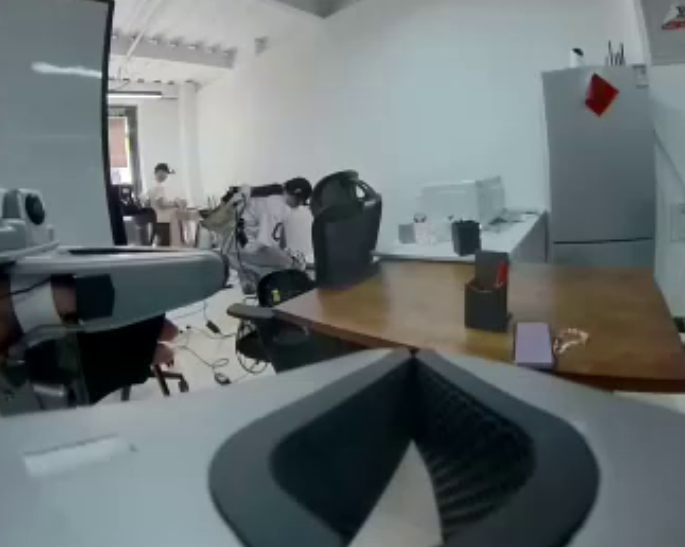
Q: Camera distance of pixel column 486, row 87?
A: 1.79 m.
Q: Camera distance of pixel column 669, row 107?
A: 0.99 m.
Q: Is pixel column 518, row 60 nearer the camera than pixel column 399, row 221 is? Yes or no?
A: Yes.
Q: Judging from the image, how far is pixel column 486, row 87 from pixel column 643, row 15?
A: 1.12 m.
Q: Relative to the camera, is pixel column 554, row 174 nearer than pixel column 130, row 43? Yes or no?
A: Yes.
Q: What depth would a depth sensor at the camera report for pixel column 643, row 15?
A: 0.87 m.
